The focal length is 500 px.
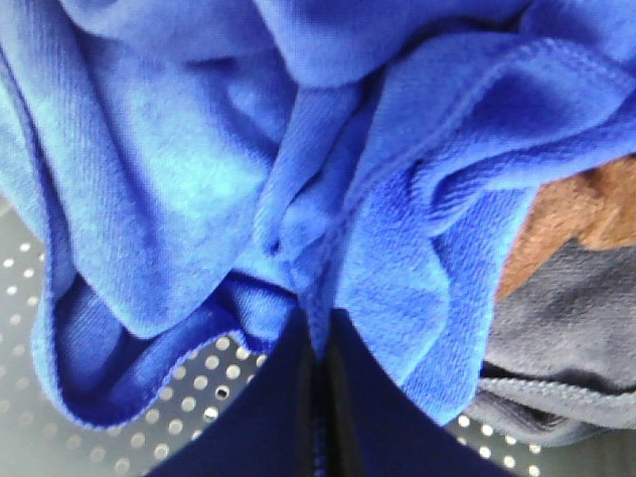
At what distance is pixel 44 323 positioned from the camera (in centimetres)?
16.1

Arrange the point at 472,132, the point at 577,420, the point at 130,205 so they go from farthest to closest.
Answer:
the point at 577,420 → the point at 130,205 → the point at 472,132

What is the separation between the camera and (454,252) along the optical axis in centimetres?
15.1

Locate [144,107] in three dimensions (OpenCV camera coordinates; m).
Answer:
(-0.054, -0.041, 0.154)

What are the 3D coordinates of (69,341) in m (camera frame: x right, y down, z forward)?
(-0.084, 0.035, 0.171)

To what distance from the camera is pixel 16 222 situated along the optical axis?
244 mm

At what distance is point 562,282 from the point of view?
0.552ft

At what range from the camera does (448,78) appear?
100 millimetres

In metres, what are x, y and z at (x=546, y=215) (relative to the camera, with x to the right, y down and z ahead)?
(0.068, -0.007, 0.149)

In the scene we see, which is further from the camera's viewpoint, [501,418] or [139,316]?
[501,418]

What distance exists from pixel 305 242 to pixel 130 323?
7.0cm

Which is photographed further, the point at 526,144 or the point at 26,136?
the point at 26,136

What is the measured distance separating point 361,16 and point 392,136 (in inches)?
1.01

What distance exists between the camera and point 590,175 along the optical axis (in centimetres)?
14.5

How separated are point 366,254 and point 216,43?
0.069m

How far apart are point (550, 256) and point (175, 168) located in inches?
5.05

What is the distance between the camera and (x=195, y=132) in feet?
0.513

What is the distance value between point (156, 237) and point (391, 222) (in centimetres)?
8.6

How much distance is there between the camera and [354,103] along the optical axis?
0.131 meters

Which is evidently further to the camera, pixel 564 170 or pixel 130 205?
pixel 130 205

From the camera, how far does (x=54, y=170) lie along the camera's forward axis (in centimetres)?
15.1

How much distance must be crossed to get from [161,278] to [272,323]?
0.045 metres

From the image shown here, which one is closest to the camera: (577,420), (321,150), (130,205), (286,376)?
(286,376)
